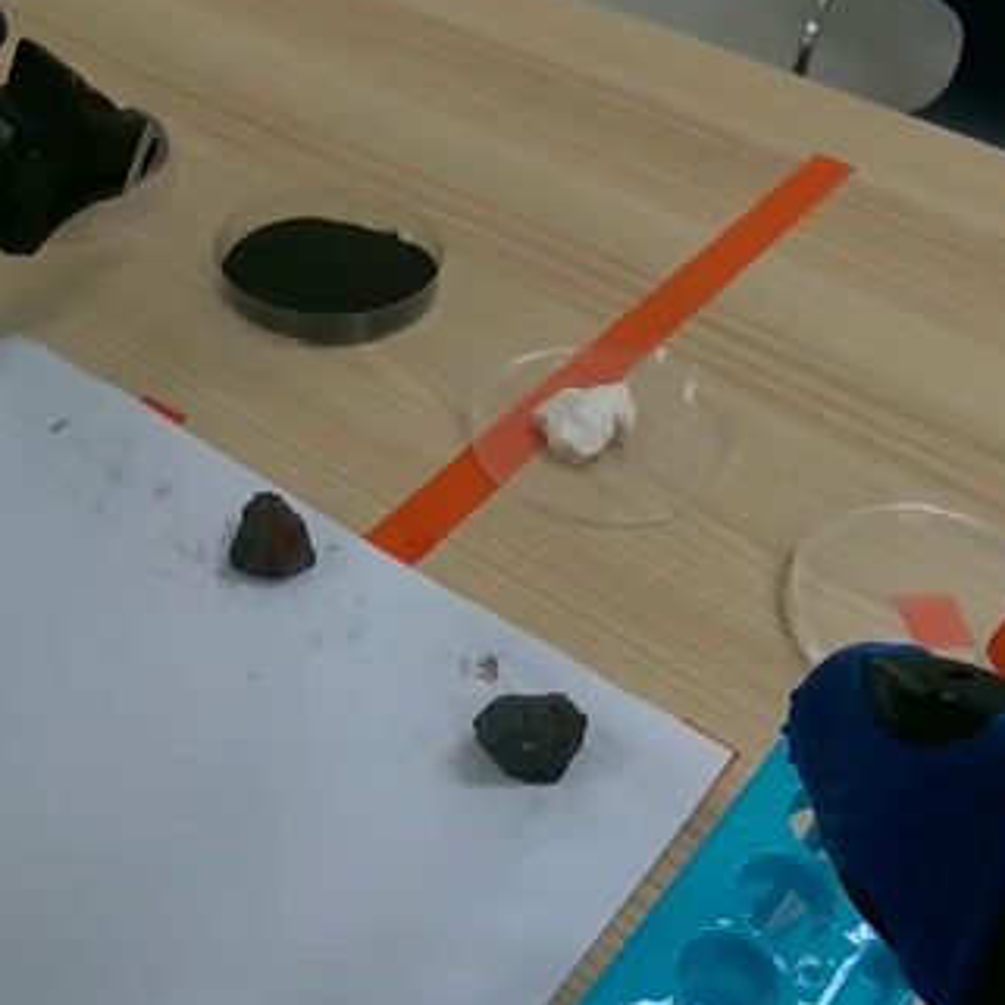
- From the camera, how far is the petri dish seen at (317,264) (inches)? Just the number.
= 18.9
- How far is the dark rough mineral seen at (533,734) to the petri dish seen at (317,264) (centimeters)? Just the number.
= 24.0
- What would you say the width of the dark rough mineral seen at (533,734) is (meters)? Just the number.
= 0.026
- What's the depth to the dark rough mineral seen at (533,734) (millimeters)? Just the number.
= 333
